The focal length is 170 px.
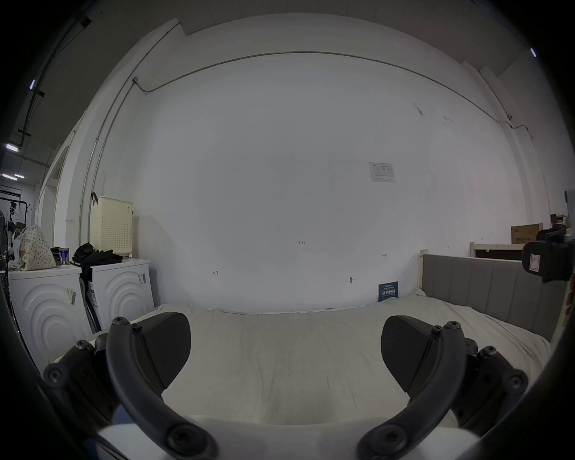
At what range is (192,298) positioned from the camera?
1.17 metres

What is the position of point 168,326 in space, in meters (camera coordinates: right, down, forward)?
(-0.059, 0.047, 0.062)

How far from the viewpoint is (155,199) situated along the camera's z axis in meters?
1.25

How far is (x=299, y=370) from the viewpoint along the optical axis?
475 mm

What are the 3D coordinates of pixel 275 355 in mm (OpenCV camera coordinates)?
(-49, 507, 575)

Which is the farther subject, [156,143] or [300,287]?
[156,143]

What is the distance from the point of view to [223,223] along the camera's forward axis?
47.07 inches

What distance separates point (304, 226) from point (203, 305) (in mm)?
995

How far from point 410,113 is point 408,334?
2099 mm

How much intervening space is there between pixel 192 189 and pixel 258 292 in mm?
962

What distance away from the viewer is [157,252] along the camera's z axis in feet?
3.99

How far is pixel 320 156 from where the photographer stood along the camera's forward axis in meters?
1.20

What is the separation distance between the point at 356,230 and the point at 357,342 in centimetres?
76.2

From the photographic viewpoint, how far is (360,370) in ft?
1.40

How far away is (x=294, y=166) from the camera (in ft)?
3.93

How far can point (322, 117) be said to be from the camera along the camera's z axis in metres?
1.21

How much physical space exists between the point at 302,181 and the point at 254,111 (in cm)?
79.9

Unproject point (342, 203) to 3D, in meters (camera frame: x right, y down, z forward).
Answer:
(0.390, -0.198, 1.172)

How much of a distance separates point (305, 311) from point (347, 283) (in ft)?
1.18
